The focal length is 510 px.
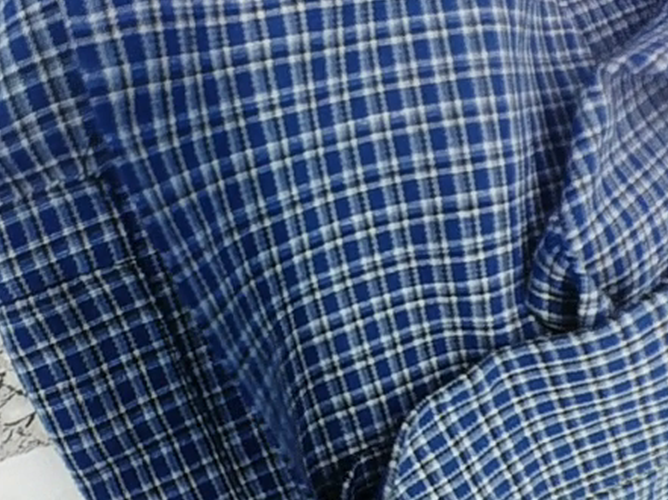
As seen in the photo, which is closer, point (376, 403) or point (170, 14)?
point (170, 14)

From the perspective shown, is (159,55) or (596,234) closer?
(159,55)

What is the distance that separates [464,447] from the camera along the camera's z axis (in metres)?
0.104

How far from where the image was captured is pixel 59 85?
75mm

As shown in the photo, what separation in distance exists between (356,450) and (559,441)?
0.049m

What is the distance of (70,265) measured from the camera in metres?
0.086

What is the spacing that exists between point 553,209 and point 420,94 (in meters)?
0.041

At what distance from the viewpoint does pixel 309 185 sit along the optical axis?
0.318 feet

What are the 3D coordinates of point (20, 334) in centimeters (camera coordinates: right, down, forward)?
(-6.1, 1.5, 8.5)

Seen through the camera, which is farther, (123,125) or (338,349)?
(338,349)

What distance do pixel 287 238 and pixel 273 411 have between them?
34mm

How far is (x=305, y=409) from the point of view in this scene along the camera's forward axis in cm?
10.1

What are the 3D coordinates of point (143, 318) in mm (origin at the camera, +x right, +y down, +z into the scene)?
(-37, 13, 95)

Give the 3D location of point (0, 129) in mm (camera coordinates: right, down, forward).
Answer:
(-58, -22, 74)

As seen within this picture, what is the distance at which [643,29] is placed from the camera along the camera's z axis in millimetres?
105

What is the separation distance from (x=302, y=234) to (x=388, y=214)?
0.059 feet

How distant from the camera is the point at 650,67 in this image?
0.091 meters

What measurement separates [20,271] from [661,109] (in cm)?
15.7

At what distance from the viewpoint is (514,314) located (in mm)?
106

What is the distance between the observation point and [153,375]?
97 millimetres

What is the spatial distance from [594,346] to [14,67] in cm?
12.3
